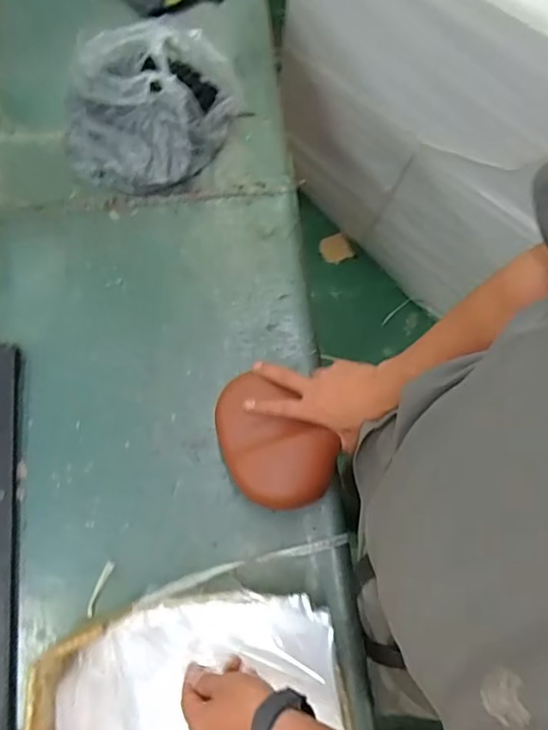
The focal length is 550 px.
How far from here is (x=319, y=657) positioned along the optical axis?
2.081 feet

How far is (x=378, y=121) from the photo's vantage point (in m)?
1.197

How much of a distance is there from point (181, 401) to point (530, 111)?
0.765 metres

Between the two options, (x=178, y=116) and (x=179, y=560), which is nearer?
(x=179, y=560)

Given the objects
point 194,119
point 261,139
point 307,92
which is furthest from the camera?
point 307,92

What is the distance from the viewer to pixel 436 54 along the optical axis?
3.193ft

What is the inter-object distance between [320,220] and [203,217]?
2.901ft

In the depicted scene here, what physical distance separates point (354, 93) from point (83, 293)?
0.742m

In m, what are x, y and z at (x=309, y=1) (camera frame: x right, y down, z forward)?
(0.068, -0.698, 1.060)

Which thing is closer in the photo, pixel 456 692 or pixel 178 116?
pixel 456 692

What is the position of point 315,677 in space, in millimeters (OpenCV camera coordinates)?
(46, 346, 617)

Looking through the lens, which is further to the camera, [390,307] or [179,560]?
[390,307]

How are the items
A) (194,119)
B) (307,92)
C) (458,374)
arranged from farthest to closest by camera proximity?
(307,92) → (194,119) → (458,374)

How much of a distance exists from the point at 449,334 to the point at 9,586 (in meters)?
0.639

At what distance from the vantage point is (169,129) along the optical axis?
87.2cm

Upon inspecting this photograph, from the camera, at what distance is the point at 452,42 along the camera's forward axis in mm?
924

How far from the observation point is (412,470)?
16.55 inches

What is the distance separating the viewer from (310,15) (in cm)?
108.6

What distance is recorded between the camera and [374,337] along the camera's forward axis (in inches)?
62.83

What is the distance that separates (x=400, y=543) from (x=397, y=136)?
3.355 ft

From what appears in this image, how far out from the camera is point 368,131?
1.250m

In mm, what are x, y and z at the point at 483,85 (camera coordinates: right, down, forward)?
(359, -478, 947)

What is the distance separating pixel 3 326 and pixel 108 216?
243 millimetres
